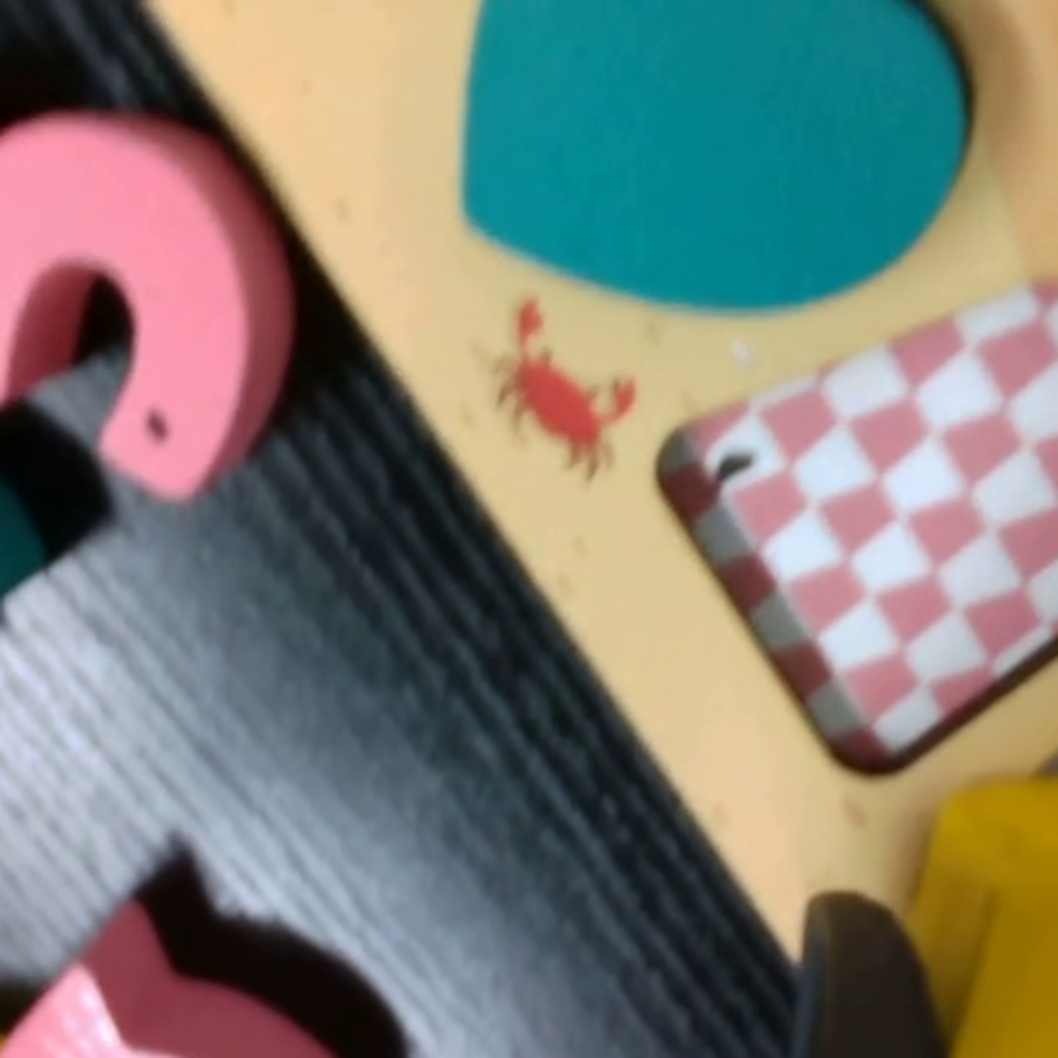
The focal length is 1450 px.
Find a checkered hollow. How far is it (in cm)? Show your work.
Position in the image: (931, 508)
Endpoints: (852, 358), (1045, 651)
Size in the image = sqrt((1045 - 852)**2 + (651 - 358)**2) = 351 px
Physical size ~ 2.9 cm
Depth = focal length * physical size / size in the image = 1450 * 2.9 / 351 = 12.0 cm
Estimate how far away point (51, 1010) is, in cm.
13.5
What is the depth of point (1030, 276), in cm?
10.5
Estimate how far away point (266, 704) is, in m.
0.134
